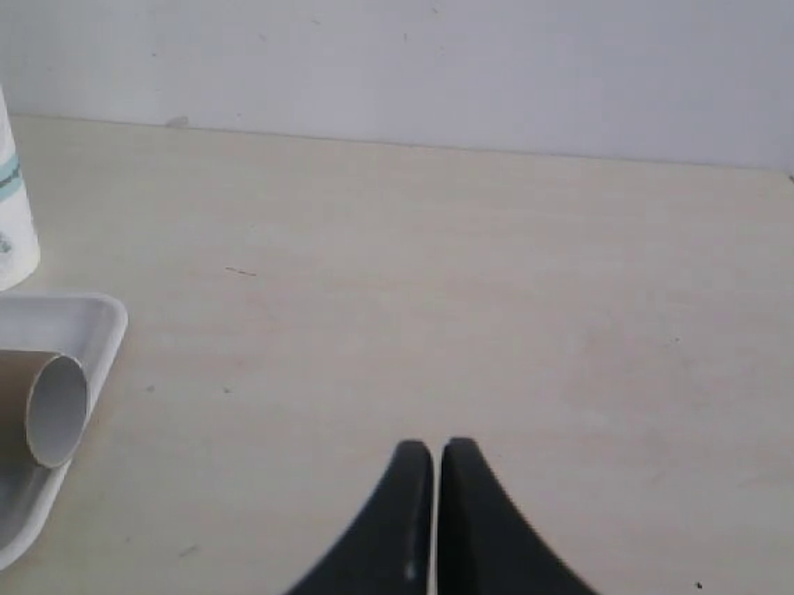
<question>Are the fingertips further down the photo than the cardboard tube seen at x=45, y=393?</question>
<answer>Yes.</answer>
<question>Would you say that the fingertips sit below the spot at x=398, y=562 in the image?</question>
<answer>No.</answer>
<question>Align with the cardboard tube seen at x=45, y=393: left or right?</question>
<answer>Left.</answer>
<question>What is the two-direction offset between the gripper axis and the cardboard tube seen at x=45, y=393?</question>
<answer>17.5 centimetres left, 7.2 centimetres down.</answer>
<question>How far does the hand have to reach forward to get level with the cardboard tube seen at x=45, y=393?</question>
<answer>17.6 centimetres.</answer>
